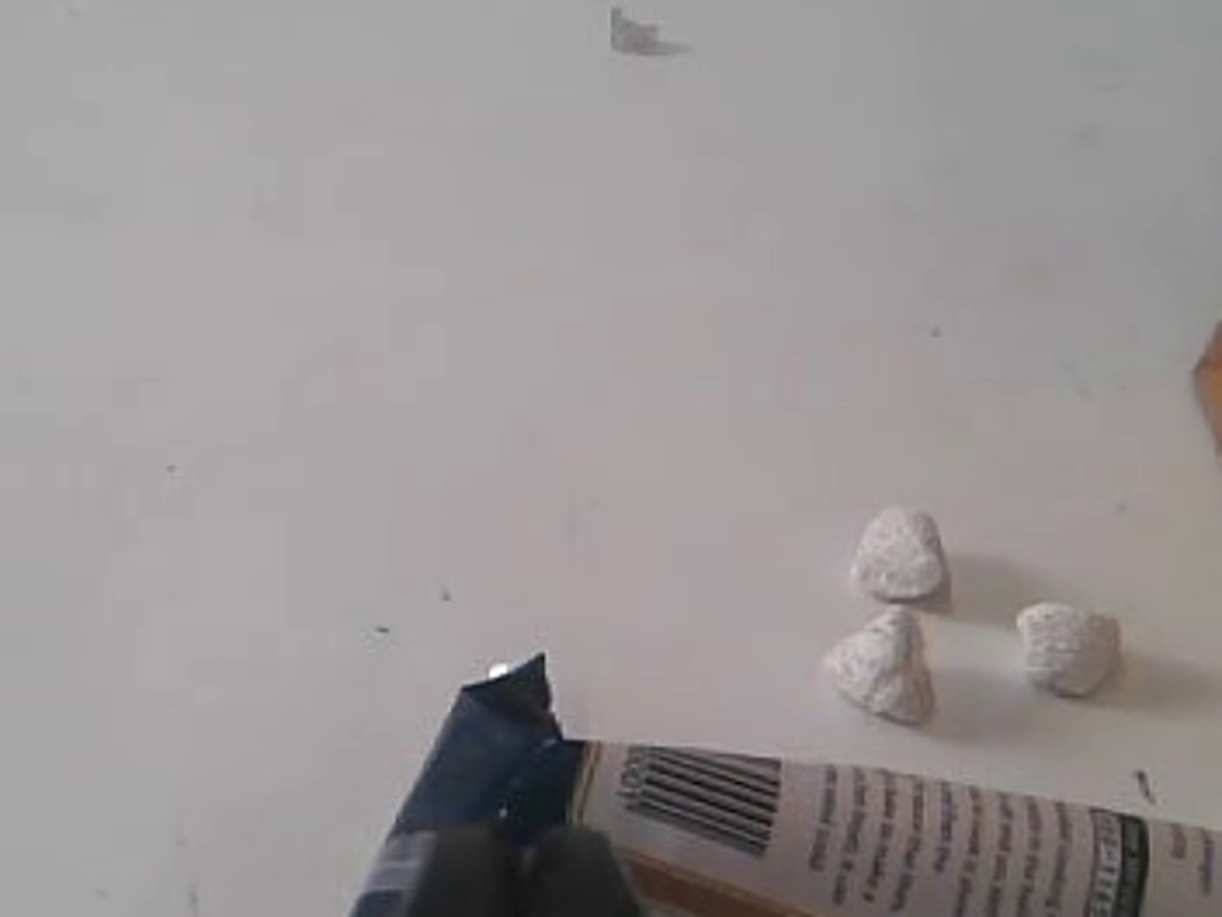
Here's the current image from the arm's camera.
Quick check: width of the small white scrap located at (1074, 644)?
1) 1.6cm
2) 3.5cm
1) 1.6cm
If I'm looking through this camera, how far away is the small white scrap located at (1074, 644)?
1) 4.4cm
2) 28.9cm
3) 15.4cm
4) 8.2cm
2) 28.9cm
